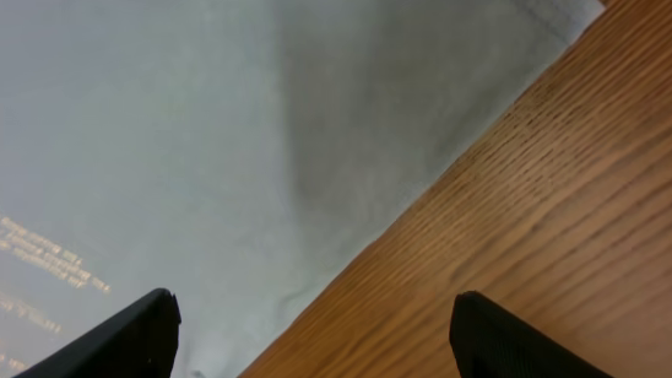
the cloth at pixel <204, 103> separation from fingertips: 116 mm
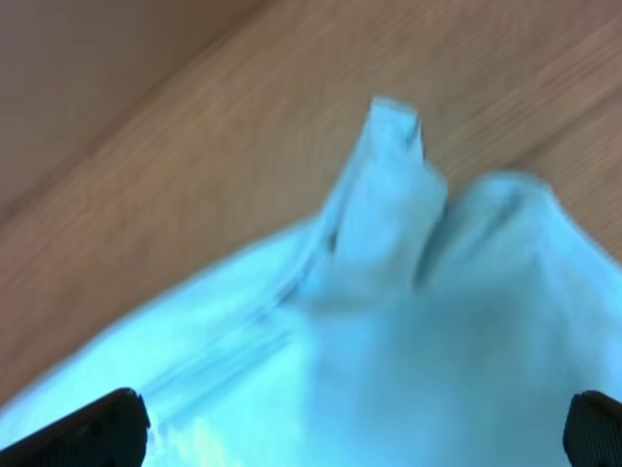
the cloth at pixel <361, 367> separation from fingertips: 176 mm
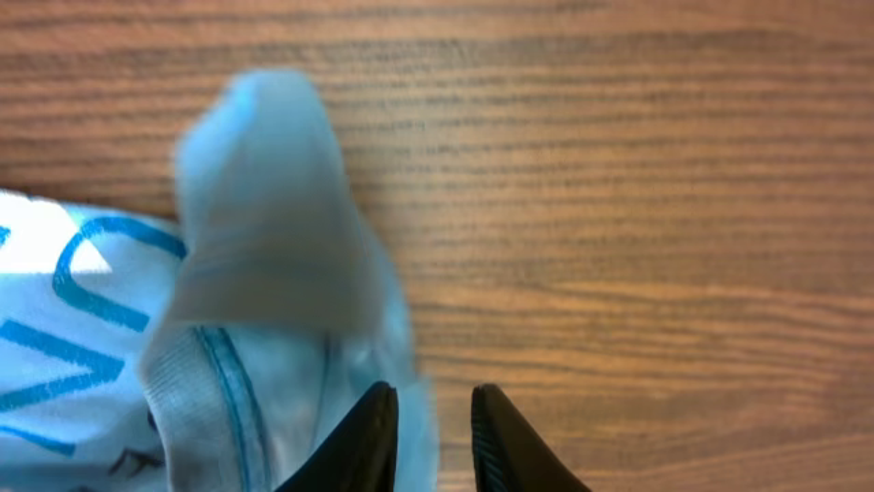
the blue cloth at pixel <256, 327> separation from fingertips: 91 mm
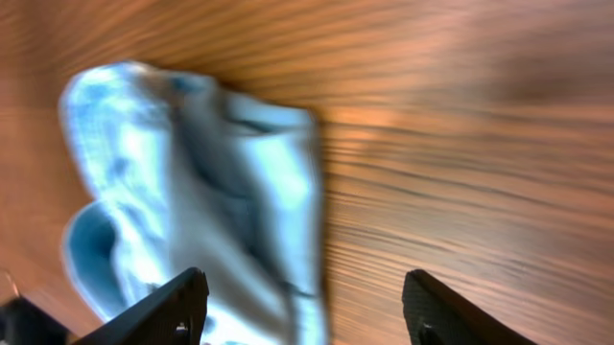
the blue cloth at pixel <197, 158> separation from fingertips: 111 mm
